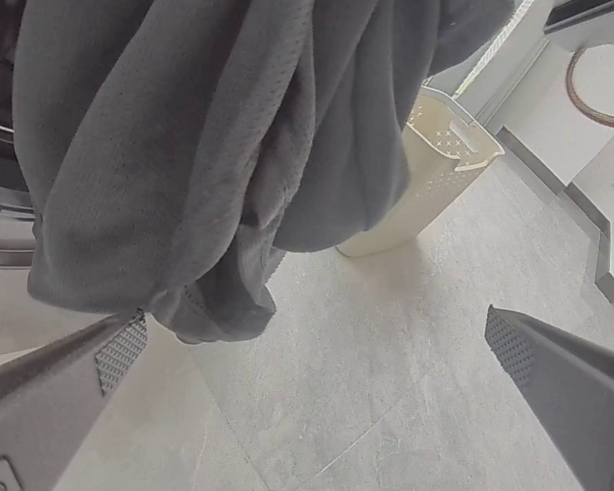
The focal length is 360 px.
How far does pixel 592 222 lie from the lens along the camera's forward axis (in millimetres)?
2140

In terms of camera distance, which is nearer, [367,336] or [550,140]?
[367,336]

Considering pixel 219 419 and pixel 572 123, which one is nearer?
pixel 219 419

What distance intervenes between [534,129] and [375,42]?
2.47m

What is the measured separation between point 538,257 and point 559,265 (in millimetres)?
177

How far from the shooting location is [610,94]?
5.239 ft

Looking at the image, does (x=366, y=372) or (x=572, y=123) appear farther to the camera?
(x=572, y=123)

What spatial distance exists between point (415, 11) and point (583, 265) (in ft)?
6.51

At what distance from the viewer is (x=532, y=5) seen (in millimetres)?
1469

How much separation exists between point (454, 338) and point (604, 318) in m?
1.08

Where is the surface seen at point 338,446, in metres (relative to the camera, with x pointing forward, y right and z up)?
(0.532, 0.046, -0.302)

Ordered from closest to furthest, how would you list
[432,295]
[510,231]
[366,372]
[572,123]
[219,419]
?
[219,419]
[366,372]
[432,295]
[510,231]
[572,123]

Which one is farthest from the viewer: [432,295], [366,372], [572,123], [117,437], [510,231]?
[572,123]

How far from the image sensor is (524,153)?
212.2 centimetres

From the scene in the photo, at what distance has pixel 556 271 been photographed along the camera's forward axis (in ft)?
4.42

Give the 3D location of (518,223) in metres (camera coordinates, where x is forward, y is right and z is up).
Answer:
(1.456, 0.917, 0.052)

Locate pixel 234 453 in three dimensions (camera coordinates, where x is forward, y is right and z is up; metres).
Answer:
(0.463, -0.092, -0.278)

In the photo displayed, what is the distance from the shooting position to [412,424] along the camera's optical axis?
0.61m

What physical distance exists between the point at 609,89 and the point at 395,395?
7.122 ft

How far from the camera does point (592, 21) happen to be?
8.4cm

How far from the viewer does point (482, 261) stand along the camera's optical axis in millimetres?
1090

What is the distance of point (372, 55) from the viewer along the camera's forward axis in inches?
3.45

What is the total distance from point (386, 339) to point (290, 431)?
27.4 centimetres
